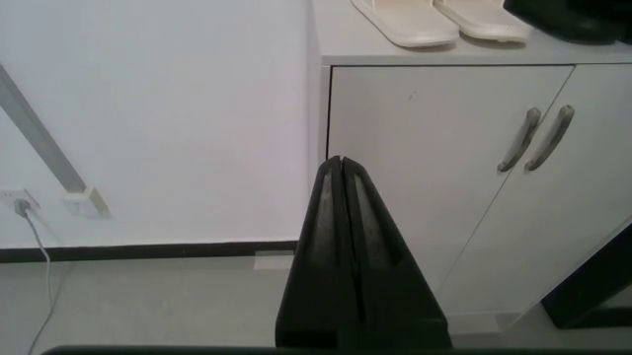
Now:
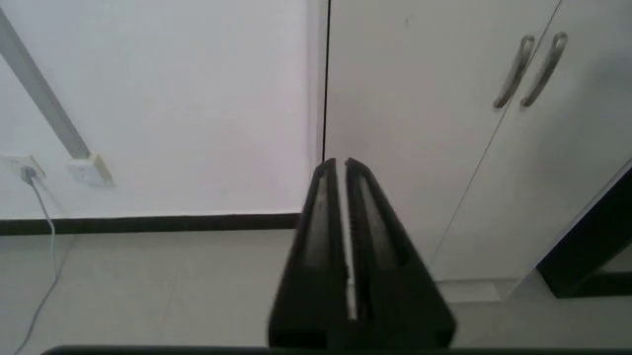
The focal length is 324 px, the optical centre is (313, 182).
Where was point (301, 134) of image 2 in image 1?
[300, 168]
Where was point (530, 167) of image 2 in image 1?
[534, 220]
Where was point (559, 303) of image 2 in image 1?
[560, 334]
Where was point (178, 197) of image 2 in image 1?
[175, 227]
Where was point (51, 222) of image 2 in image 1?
[45, 250]
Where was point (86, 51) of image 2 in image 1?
[79, 91]
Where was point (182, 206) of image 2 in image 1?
[179, 235]
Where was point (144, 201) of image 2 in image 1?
[141, 230]
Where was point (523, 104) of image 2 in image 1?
[528, 167]
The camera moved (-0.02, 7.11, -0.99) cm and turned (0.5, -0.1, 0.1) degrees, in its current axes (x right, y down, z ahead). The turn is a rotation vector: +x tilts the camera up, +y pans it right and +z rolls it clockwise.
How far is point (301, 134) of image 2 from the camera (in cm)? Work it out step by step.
Match in image 1: (300, 168)
Lens distortion: small
With the camera's turn undone = (300, 168) rotated by (-0.5, 0.1, -0.1) degrees = (301, 171)
Disparity in y = 171 - 134 = 37 px
Pixels from centre = 171 - 182 = -11 px
Depth = (focal length × move down - pixels from centre × move ahead) / disparity = (324 × 7.11 - (-11) × (-0.99)) / 37 = (2303.64 - 10.89) / 37 = 2292.75 / 37 = 62.0 cm
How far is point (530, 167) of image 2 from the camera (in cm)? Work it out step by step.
Match in image 1: (534, 220)
Lens distortion: small
With the camera's turn undone = (534, 220) rotated by (-0.5, 0.1, -0.1) degrees = (535, 223)
Disparity in y = 223 - 167 = 56 px
Pixels from centre = 223 - 182 = 41 px
Depth = (focal length × move down - pixels from centre × move ahead) / disparity = (324 × 7.11 - 41 × (-0.99)) / 56 = (2303.64 - (-40.59)) / 56 = 2344.23 / 56 = 41.9 cm
